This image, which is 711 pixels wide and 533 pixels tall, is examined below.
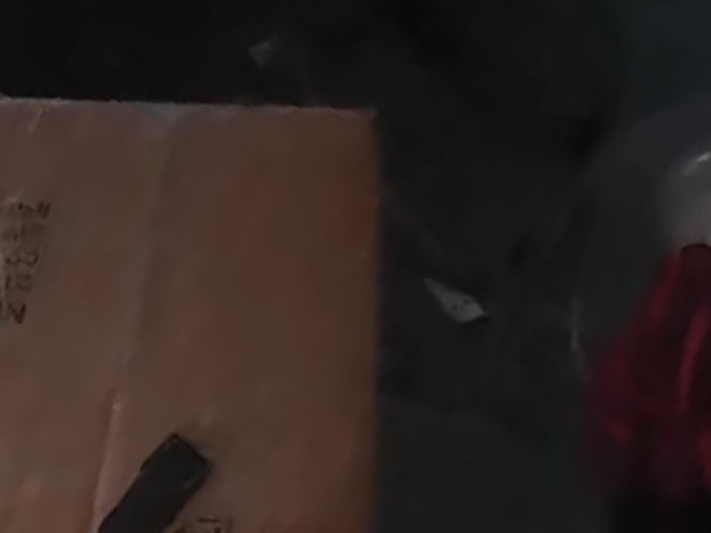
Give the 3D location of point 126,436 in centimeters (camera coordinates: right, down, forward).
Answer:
(-10.6, 7.8, 44.4)

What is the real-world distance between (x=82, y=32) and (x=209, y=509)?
1.569 m

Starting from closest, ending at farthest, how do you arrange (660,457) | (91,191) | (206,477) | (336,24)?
1. (660,457)
2. (206,477)
3. (91,191)
4. (336,24)

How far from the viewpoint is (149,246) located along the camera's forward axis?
19.65 inches

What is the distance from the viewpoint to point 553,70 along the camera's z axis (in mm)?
1439

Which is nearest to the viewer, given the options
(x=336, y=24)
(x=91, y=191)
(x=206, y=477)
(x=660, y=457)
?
(x=660, y=457)

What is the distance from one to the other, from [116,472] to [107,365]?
0.055 metres

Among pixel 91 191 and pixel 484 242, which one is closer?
pixel 91 191

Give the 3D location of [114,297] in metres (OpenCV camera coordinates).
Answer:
(-0.120, 0.016, 0.486)

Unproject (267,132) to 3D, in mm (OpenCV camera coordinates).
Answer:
(-51, -76, 573)

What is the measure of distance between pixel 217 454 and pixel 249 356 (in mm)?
49

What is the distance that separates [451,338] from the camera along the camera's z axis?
1366 millimetres

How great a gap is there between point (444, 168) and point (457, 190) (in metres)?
0.048

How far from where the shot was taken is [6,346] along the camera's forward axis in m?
0.479

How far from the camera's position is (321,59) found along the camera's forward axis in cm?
163.6

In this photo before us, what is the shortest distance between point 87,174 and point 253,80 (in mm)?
1249

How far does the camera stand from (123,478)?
43.4 centimetres

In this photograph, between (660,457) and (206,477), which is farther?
(206,477)

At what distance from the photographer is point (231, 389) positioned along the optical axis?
44.9 cm

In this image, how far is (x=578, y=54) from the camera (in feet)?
4.735

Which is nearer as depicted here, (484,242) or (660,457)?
(660,457)

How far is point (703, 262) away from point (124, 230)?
29.0cm

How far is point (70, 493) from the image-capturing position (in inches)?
16.95
